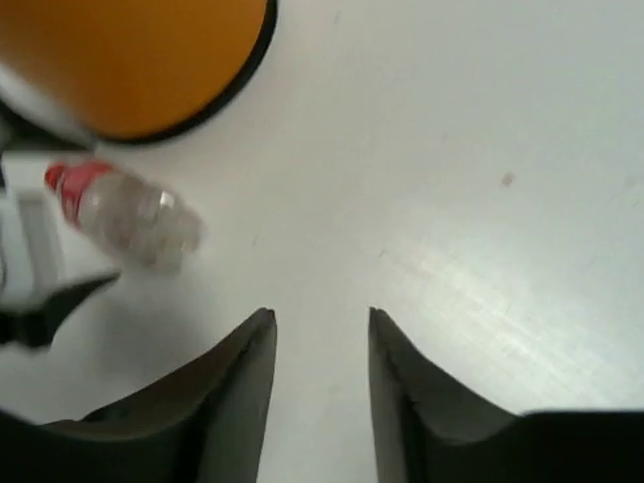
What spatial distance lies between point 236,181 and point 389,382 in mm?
339

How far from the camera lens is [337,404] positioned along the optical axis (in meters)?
0.333

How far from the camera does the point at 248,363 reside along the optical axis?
0.372 ft

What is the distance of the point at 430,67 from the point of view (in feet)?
1.285

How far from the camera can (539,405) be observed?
291mm

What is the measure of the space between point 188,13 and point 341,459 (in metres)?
0.330

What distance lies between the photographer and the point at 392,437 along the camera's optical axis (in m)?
0.097

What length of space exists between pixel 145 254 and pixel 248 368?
0.299m

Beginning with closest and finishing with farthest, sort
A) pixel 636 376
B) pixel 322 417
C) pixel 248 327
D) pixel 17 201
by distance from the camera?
pixel 248 327, pixel 17 201, pixel 636 376, pixel 322 417

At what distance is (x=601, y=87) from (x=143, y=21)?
314mm

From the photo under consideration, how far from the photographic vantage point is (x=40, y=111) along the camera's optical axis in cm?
53.8

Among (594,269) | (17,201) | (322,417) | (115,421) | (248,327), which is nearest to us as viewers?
(115,421)

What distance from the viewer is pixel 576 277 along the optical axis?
0.306m

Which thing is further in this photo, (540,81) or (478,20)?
(478,20)

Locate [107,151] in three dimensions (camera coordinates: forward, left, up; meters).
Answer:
(0.485, 0.197, 0.083)

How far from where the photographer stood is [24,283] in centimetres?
20.3

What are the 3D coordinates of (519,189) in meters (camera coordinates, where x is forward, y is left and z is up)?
(0.337, -0.130, 0.034)

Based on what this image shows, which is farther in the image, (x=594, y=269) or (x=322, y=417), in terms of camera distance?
(x=322, y=417)

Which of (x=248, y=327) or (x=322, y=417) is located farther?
(x=322, y=417)

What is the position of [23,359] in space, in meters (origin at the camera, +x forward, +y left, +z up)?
(0.441, 0.253, -0.100)

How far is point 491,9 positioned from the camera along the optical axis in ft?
1.279

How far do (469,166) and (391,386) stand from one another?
0.282 m

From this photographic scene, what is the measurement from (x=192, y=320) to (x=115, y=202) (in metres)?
0.104
